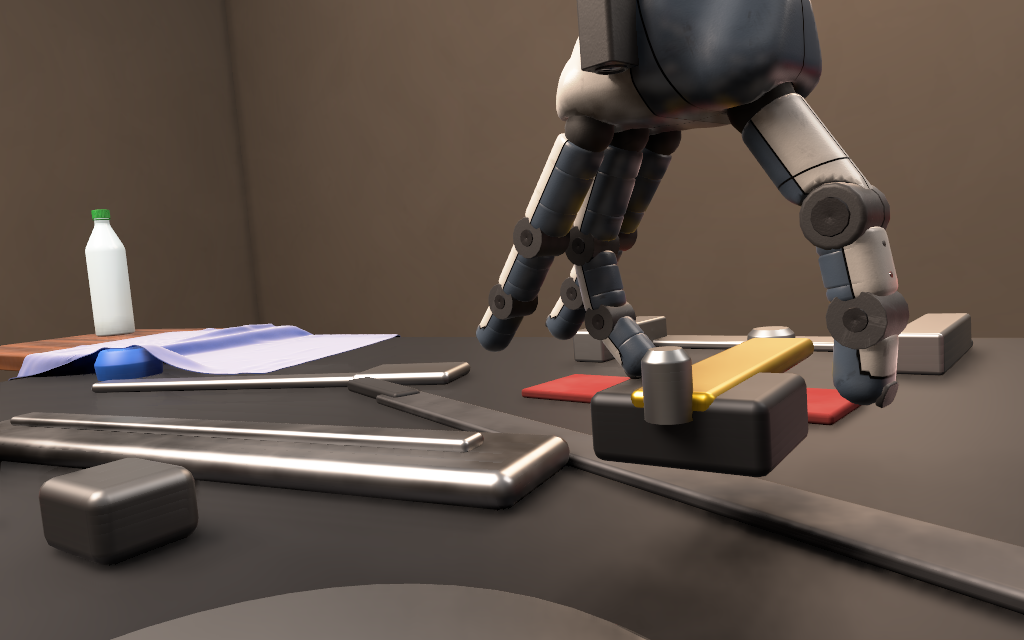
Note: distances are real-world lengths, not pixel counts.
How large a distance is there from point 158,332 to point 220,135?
5.755 ft

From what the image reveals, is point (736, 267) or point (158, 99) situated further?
point (158, 99)

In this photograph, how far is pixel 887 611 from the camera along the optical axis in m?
0.236

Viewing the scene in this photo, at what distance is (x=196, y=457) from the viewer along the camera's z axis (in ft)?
1.459

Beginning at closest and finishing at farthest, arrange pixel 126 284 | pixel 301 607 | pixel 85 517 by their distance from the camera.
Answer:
pixel 301 607, pixel 85 517, pixel 126 284

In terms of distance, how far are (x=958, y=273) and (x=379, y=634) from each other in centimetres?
182.5

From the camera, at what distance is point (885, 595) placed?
0.247m

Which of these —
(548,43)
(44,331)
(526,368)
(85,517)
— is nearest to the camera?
(85,517)

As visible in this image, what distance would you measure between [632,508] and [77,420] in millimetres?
427

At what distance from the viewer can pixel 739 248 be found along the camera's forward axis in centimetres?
196.9

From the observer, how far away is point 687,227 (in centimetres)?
204.5

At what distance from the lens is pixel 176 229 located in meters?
2.906

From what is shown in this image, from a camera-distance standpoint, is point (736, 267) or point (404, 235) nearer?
point (736, 267)

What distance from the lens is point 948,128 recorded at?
5.464ft

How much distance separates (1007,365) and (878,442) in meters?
0.280

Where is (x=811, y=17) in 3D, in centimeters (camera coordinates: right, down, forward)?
(10.2, -10.3, 25.0)

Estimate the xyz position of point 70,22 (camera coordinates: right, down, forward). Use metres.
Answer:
(-1.558, -1.050, 2.594)

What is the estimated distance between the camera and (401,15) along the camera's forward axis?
2.549 m

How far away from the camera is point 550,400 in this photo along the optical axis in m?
0.616

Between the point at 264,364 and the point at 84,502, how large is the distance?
703 millimetres

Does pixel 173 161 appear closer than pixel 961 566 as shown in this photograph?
No

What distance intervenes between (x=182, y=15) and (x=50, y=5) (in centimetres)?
50.1

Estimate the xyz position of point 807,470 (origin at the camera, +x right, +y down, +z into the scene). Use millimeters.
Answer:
(154, 78, 383)
